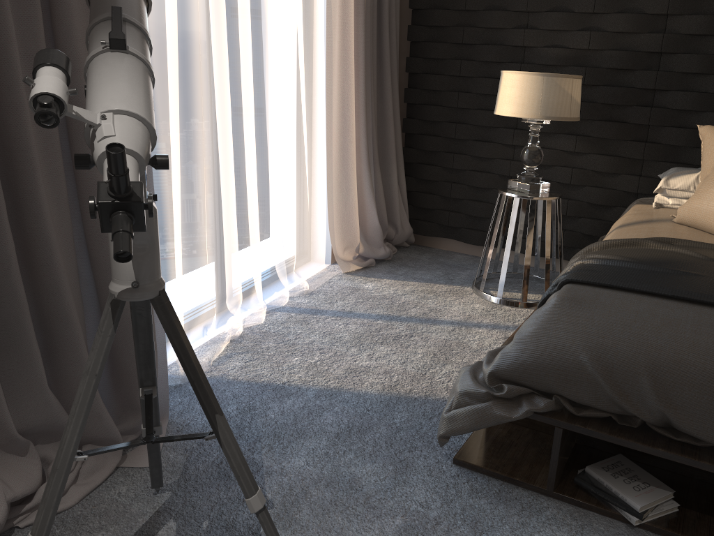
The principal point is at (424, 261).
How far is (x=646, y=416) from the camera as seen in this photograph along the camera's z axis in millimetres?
1696

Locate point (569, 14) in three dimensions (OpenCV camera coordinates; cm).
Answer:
(85, -145, 359)

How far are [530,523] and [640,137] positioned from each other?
8.45ft

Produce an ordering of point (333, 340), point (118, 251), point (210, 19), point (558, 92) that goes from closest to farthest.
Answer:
point (118, 251) → point (210, 19) → point (333, 340) → point (558, 92)

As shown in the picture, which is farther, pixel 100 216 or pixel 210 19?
pixel 210 19

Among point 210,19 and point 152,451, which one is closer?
point 152,451

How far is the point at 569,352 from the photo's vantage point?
178 centimetres

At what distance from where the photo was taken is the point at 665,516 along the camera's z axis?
1.76m

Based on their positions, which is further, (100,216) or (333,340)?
(333,340)

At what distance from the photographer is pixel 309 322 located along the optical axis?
9.83 ft

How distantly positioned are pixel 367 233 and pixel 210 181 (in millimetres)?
1469

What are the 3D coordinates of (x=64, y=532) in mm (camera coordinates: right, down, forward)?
(-928, 697, 1580)

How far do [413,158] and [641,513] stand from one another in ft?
9.84

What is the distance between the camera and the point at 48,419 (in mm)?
1655

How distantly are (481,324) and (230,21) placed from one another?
1.79m

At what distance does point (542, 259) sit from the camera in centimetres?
410

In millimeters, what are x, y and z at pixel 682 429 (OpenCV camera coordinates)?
(697, 452, 1656)

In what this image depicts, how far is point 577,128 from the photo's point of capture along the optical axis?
12.3 feet

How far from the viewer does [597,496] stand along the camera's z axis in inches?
71.8

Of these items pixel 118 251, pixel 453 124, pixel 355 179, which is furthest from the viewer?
pixel 453 124

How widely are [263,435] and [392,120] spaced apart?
7.97ft

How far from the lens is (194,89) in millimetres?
2277

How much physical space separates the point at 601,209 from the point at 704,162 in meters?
0.88
